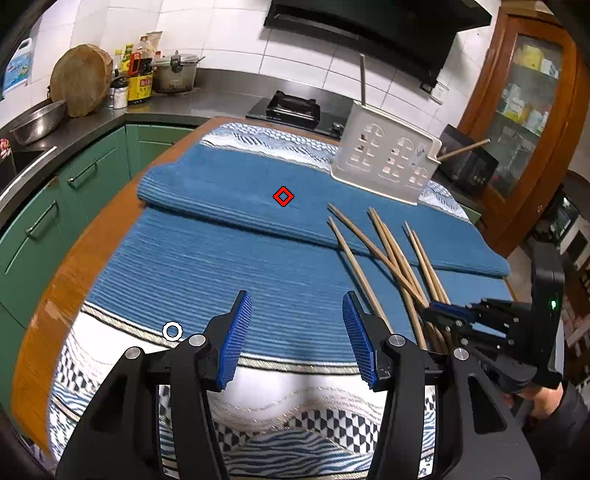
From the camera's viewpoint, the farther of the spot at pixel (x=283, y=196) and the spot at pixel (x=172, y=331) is the spot at pixel (x=283, y=196).
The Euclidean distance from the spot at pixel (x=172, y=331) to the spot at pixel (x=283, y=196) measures 0.224m.
